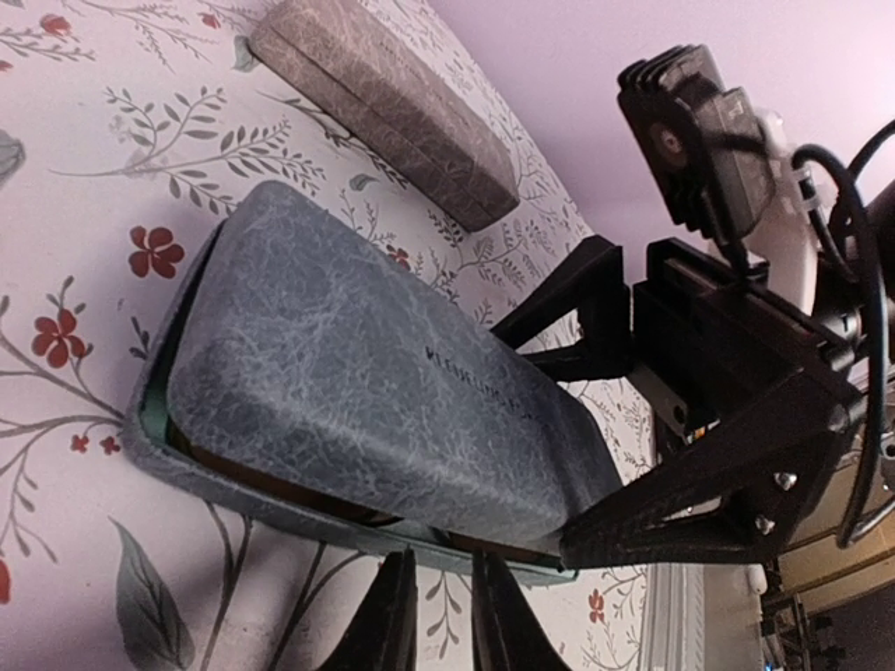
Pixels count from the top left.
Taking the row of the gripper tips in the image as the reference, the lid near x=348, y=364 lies above it.
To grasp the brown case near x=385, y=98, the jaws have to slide left.
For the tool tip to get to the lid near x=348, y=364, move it 0.6 inches left, 1.9 inches up and 0.3 inches forward.
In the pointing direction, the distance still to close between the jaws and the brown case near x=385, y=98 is 6.2 inches.
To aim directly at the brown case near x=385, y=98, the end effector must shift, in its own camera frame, up.
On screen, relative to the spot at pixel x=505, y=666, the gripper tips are higher.
